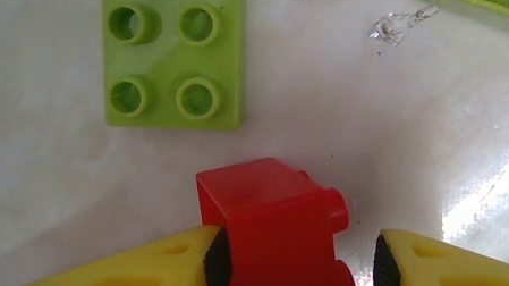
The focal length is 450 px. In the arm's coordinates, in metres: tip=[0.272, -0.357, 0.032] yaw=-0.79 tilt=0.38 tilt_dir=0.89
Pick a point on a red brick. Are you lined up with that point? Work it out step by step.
Red brick: at (278, 253)
Where the gripper would land: (302, 249)
Gap right in the image ≈ -0.004 m
Gap up in the image ≈ 0.006 m
Image right, in the arm's axes = (cos(yaw), sin(yaw)) = (cos(-0.79), sin(-0.79)) = (0.704, -0.710)
Image up, in the arm's axes = (-sin(yaw), cos(yaw)) = (0.710, 0.704)
Move = gap right · image right + gap up · image up = -0.004 · (0.704, -0.710) + 0.006 · (0.710, 0.704) = (0.001, 0.007) m
Target = tip + move = (0.272, -0.357) + (0.001, 0.007) = (0.273, -0.350) m
Distance to move = √(0.001² + 0.007²) = 0.007 m
Lined up (within 0.02 m)? 0.007 < 0.02, so yes
